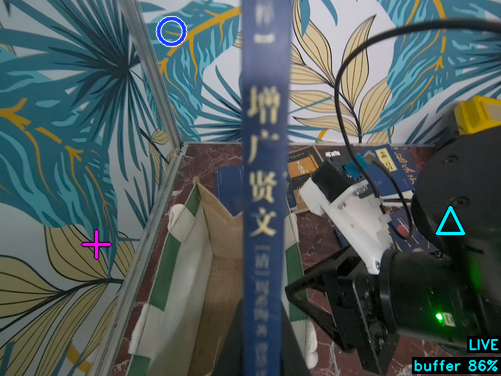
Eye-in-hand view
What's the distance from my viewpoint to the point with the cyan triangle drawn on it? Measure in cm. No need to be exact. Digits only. 9
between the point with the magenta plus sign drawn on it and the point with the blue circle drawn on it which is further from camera point with the blue circle drawn on it
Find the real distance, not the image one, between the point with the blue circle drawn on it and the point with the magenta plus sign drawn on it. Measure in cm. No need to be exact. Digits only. 50
